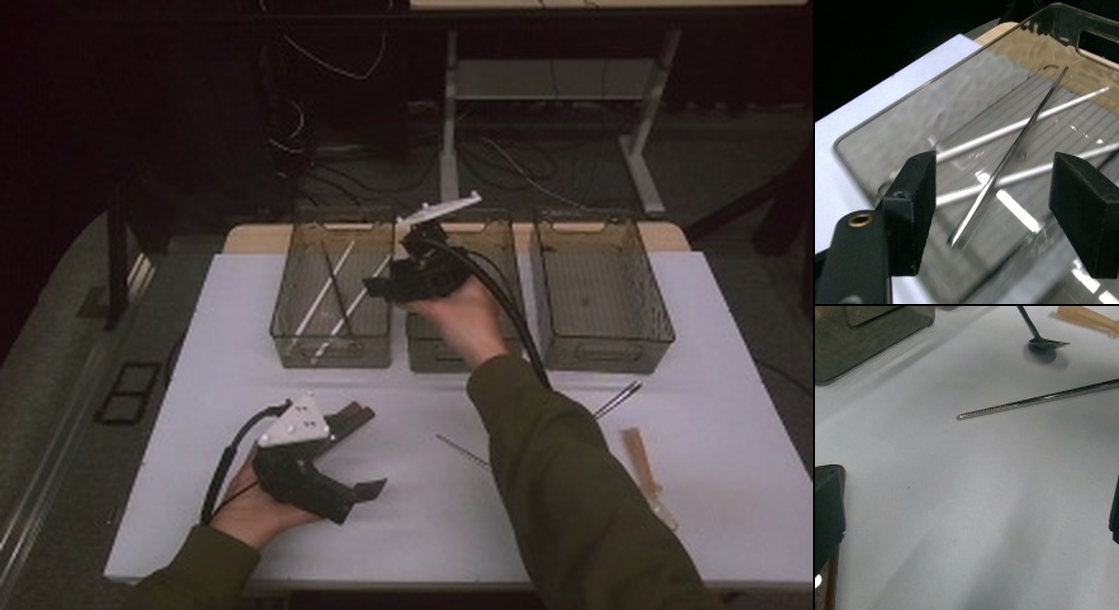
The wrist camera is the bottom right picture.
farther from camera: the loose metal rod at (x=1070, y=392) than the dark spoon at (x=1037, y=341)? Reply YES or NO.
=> NO.
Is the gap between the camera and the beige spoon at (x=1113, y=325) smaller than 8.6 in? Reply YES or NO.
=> NO.
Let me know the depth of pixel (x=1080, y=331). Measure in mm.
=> Approximately 321 mm.
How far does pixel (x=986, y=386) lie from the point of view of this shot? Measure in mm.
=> Approximately 227 mm.
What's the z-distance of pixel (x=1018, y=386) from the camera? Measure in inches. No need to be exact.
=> Approximately 9 in.
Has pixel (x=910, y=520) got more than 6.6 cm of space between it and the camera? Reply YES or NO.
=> YES.
